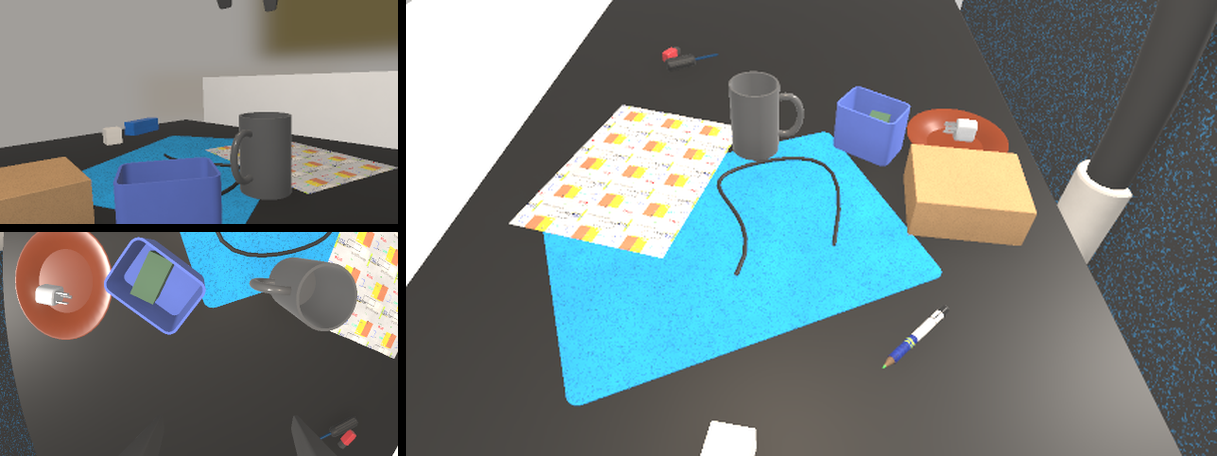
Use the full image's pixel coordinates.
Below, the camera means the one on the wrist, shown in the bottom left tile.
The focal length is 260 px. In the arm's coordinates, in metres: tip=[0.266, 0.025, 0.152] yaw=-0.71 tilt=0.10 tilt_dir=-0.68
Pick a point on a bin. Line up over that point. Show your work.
Bin: at (170, 293)
Spot straight below the gripper: (210, 319)
Gap right in the picture ≈ -0.052 m
Gap up in the picture ≈ 0.039 m
Picture right, in the arm's axes = (cos(yaw), sin(yaw)) = (cos(-0.71), sin(-0.71)) = (0.758, -0.652)
Picture up, in the arm's axes = (-sin(yaw), cos(yaw)) = (0.652, 0.758)
Move = gap right × picture right + gap up × picture up = -0.052 × (0.758, -0.652) + 0.039 × (0.652, 0.758) = (-0.014, 0.063) m
New position = tip + move = (0.266, 0.025) + (-0.014, 0.063) = (0.252, 0.088) m
Length of the move = √((-0.014)² + 0.063²) = 0.065 m
Lined up before moving (within 0.02 m)? 0.065 ≥ 0.02, so no
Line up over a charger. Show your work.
Charger: at (51, 294)
Spot straight below the gripper: (210, 319)
Gap right in the picture ≈ -0.209 m
Gap up in the picture ≈ 0.054 m
Picture right, in the arm's axes = (cos(yaw), sin(yaw)) = (cos(-0.71), sin(-0.71)) = (0.758, -0.652)
Picture up, in the arm's axes = (-sin(yaw), cos(yaw)) = (0.652, 0.758)
Move = gap right × picture right + gap up × picture up = -0.209 × (0.758, -0.652) + 0.054 × (0.652, 0.758) = (-0.123, 0.177) m
New position = tip + move = (0.266, 0.025) + (-0.123, 0.177) = (0.143, 0.202) m
Length of the move = √((-0.123)² + 0.177²) = 0.216 m
Lined up before moving (within 0.02 m)? 0.216 ≥ 0.02, so no
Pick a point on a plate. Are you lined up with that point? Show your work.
Plate: at (68, 270)
Spot straight below the gripper: (210, 319)
Gap right in the picture ≈ -0.196 m
Gap up in the picture ≈ 0.081 m
Picture right, in the arm's axes = (cos(yaw), sin(yaw)) = (cos(-0.71), sin(-0.71)) = (0.758, -0.652)
Picture up, in the arm's axes = (-sin(yaw), cos(yaw)) = (0.652, 0.758)
Move = gap right × picture right + gap up × picture up = -0.196 × (0.758, -0.652) + 0.081 × (0.652, 0.758) = (-0.096, 0.189) m
New position = tip + move = (0.266, 0.025) + (-0.096, 0.189) = (0.170, 0.214) m
Length of the move = √((-0.096)² + 0.189²) = 0.212 m
Lined up (within 0.02 m)? 0.212 ≥ 0.02, so no
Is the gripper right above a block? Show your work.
Block: at (152, 277)
Spot straight below the gripper: (210, 319)
Gap right in the picture ≈ -0.066 m
Gap up in the picture ≈ 0.066 m
Picture right, in the arm's axes = (cos(yaw), sin(yaw)) = (cos(-0.71), sin(-0.71)) = (0.758, -0.652)
Picture up, in the arm's axes = (-sin(yaw), cos(yaw)) = (0.652, 0.758)
Move = gap right × picture right + gap up × picture up = -0.066 × (0.758, -0.652) + 0.066 × (0.652, 0.758) = (-0.007, 0.093) m
New position = tip + move = (0.266, 0.025) + (-0.007, 0.093) = (0.259, 0.118) m
Length of the move = √((-0.007)² + 0.093²) = 0.093 m
Lined up (within 0.02 m)? 0.093 ≥ 0.02, so no
